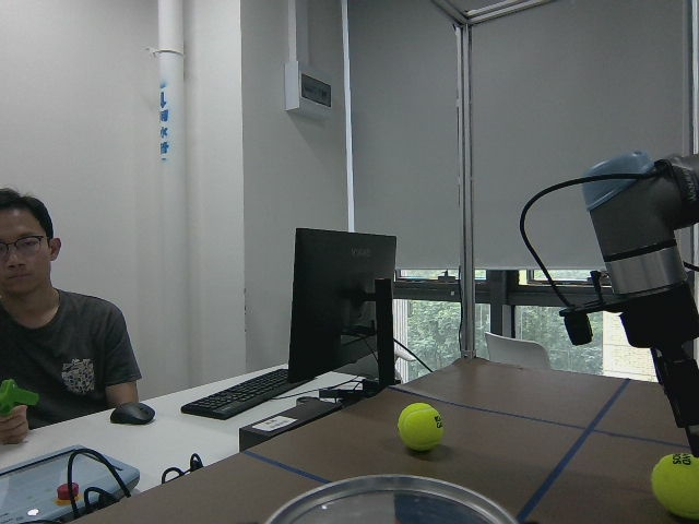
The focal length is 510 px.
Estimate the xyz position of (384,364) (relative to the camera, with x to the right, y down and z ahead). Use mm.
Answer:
(84, 237, 1201)

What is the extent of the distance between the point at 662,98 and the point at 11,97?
2.548 metres

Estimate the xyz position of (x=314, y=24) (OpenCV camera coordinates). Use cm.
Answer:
(-19.2, -129.8, 274.2)

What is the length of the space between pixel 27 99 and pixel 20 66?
141 mm

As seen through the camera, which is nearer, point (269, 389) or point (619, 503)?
point (619, 503)

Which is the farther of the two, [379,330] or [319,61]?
[319,61]

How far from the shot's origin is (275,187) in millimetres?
2542

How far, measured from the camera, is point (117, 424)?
1192mm

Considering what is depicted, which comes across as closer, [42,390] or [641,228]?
[641,228]

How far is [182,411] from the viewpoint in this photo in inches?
50.40

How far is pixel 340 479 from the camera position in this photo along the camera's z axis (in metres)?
0.657

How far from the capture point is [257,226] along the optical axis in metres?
2.447

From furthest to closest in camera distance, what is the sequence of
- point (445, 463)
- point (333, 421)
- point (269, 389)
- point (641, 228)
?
1. point (269, 389)
2. point (333, 421)
3. point (445, 463)
4. point (641, 228)

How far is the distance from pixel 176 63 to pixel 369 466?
2.361m

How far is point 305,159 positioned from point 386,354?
5.639 ft

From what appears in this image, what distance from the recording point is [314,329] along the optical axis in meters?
1.085

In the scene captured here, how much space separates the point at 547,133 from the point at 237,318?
1588 mm

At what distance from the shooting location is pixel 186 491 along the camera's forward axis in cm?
62.8

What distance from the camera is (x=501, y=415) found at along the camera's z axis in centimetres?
90.4

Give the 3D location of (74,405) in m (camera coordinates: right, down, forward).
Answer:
(-0.700, 0.361, 1.290)

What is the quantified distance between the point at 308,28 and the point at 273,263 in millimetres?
1283

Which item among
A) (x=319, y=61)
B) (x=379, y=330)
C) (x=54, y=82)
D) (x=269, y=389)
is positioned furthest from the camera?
(x=319, y=61)

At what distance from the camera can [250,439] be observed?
3.108 ft
